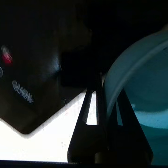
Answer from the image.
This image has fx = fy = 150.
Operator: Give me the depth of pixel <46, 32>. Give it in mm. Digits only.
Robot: 122
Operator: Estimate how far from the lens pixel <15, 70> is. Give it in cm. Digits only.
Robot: 13.6
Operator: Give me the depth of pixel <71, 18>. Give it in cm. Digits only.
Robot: 11.8
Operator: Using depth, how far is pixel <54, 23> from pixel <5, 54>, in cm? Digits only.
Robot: 5.1
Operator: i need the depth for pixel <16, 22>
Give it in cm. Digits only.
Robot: 11.9
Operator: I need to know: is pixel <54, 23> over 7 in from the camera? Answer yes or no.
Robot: No
